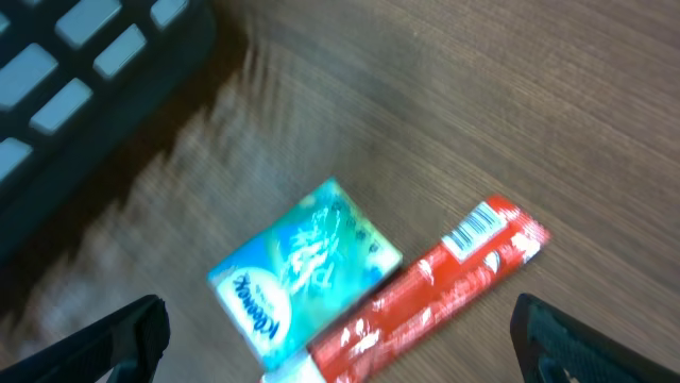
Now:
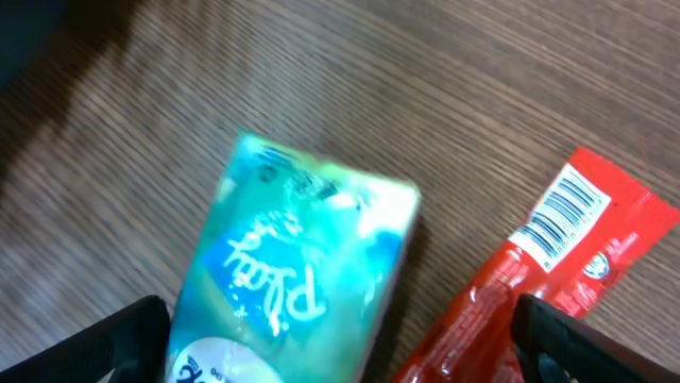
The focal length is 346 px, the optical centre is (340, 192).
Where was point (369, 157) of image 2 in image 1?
[360, 187]
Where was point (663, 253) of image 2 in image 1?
[535, 256]
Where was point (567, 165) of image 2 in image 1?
[483, 201]
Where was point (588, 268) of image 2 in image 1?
[486, 259]
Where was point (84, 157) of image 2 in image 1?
[183, 175]
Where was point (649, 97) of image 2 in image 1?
[535, 162]
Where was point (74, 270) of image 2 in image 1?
[172, 244]
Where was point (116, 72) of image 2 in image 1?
[206, 124]
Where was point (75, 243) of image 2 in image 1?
[174, 227]
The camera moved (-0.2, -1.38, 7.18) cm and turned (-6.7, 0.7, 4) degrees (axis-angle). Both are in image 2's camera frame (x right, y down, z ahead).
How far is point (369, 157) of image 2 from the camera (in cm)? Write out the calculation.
Same point in image 1: (360, 187)
Lens distortion: small
With the camera's turn undone = (360, 187) rotated by (6.7, -0.7, -4) degrees = (354, 145)
Shift in x = 354 - 369 = -15 px
Pixels from centre = 354 - 340 = 14 px
Depth = (focal length · move right - pixels from centre · move ahead) / shift = (346 · (-0.2) - 14 · 7.18) / (-15) = (-69.2 - 100.52) / (-15) = -169.72 / (-15) = 11.3 cm
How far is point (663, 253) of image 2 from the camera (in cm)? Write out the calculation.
Same point in image 1: (535, 256)
Lens distortion: small
With the camera's turn undone = (535, 256) rotated by (6.7, -0.7, -4) degrees = (530, 201)
Shift in x = 530 - 663 = -133 px
Pixels from centre = 530 - 340 = 190 px
Depth = (focal length · move right - pixels from centre · move ahead) / shift = (346 · (-0.2) - 190 · 7.18) / (-133) = (-69.2 - 1364.2) / (-133) = -1433.4 / (-133) = 10.8 cm
